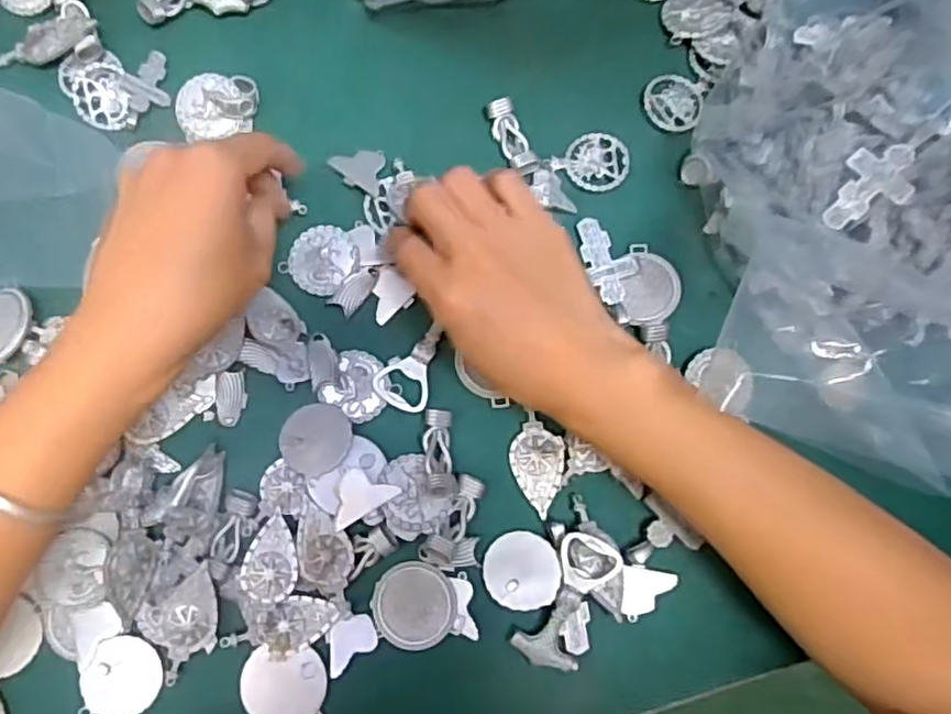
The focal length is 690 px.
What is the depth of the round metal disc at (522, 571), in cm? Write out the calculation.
Opposite edges: (521, 530), (521, 612)
Physical size ≈ 4.0 cm
Size in pixels = 612 − 530 = 82 px
Distance = focal length × physical size / size in pixels = 690 × 4.0 / 82 = 33.7 cm
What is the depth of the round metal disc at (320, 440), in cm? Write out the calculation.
Opposite edges: (313, 403), (313, 479)
Physical size ≈ 3.9 cm
Size in pixels = 479 − 403 = 76 px
Distance = focal length × physical size / size in pixels = 690 × 3.9 / 76 = 35.4 cm
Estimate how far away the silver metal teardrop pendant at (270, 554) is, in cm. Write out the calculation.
Opposite edges: (283, 518), (250, 601)
Physical size ≈ 4.4 cm
Size in pixels = √((283 − 250)² + (601 − 518)²) = 89 px
Distance = focal length × physical size / size in pixels = 690 × 4.4 / 89 = 34.1 cm
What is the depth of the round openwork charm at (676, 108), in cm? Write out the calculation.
Opposite edges: (641, 102), (703, 102)
Physical size ≈ 3.6 cm
Size in pixels = 703 − 641 = 62 px
Distance = focal length × physical size / size in pixels = 690 × 3.6 / 62 = 40.1 cm
